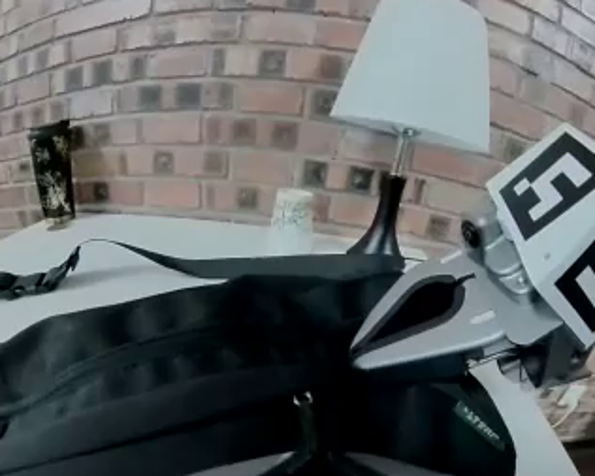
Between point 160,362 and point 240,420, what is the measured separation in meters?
0.05

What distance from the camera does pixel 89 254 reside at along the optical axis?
1.200 ft

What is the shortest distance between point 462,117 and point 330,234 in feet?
1.04

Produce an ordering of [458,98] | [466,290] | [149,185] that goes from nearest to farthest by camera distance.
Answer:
[466,290] < [458,98] < [149,185]

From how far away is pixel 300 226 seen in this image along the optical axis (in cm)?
42.1

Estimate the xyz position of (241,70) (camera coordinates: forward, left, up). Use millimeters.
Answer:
(488, 96, 296)

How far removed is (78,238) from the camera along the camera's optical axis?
437 millimetres

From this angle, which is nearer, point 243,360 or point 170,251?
point 243,360

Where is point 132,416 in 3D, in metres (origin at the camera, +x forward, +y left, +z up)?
(0.092, 0.070, -0.069)

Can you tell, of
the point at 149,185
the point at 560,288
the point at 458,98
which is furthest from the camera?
the point at 149,185

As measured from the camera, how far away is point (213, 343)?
0.14 metres

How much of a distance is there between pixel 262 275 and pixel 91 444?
162 mm

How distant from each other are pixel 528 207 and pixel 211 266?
0.32m

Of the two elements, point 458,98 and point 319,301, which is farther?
point 458,98

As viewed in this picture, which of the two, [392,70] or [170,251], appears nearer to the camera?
[392,70]

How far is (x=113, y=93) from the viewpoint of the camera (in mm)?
510

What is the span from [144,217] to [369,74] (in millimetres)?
479

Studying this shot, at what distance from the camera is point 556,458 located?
122 mm

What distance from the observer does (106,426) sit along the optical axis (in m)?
0.09

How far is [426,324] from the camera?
15.9 cm

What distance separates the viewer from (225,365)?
0.13 metres

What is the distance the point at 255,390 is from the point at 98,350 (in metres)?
0.09

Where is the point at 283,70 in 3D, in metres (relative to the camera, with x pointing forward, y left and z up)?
(0.483, 0.026, 0.290)
